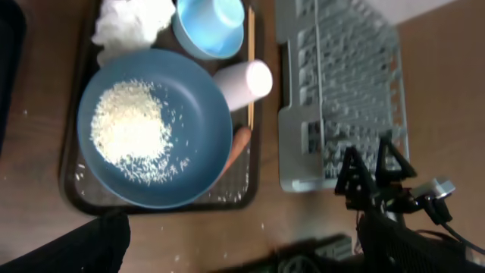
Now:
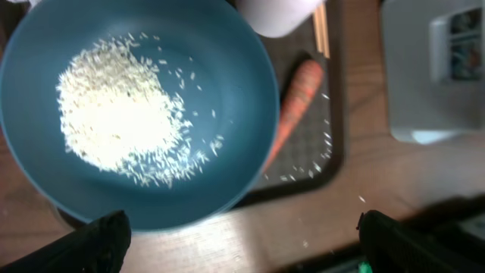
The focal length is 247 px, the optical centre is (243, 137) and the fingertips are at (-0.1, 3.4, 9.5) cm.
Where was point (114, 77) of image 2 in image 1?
[139, 102]
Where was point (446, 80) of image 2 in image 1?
[307, 153]
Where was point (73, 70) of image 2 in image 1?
[114, 90]
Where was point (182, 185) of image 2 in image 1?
[156, 186]
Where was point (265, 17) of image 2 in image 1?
[228, 97]
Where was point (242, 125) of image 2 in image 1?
[203, 155]
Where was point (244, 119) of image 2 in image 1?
[205, 151]
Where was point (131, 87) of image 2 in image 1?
[147, 111]
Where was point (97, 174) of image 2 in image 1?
[102, 162]
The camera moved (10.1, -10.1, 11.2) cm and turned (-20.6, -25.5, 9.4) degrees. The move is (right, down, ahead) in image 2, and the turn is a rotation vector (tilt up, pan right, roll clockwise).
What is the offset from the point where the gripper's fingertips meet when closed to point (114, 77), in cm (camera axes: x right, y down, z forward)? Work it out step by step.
Match in image 1: (139, 102)
Lens distortion: small
With the camera's turn undone = (139, 102) rotated by (20.6, 25.5, -9.4) degrees = (239, 19)
Parallax in x = 239 - 114 = 125 px
Pixels from centre = 239 - 243 = -4 px
Depth = (focal length · move right - pixels from centre · move ahead) / parallax = (247 · 10.1 - (-4) · 11.2) / 125 = (2494.7 - (-44.8)) / 125 = 2539.5 / 125 = 20.3 cm
Right of the camera ≈ -10.8 cm
Down from the camera ≈ -4.9 cm
From the fingertips = (right, down, depth) - fingertips = (-10.8, -4.9, 20.3) - (-0.1, 3.4, 9.5) = (-10.7, -8.3, 10.8) cm
Between the fingers? no
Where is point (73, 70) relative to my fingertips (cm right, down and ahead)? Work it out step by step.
Match in image 1: (114, 90)
Lens distortion: small
With the camera's turn undone = (114, 90) rotated by (20.6, 25.5, -9.4) degrees = (214, 13)
Parallax in x = 214 - 73 = 141 px
Pixels from centre = 214 - 243 = -29 px
Depth = (focal length · move right - pixels from centre · move ahead) / parallax = (247 · 10.1 - (-29) · 11.2) / 141 = (2494.7 - (-324.8)) / 141 = 2819.5 / 141 = 20.0 cm
Right of the camera ≈ -14.0 cm
Down from the camera ≈ -5.4 cm
From the fingertips = (right, down, depth) - fingertips = (-14.0, -5.4, 20.0) - (-0.1, 3.4, 9.5) = (-13.9, -8.8, 10.5) cm
Between the fingers? no
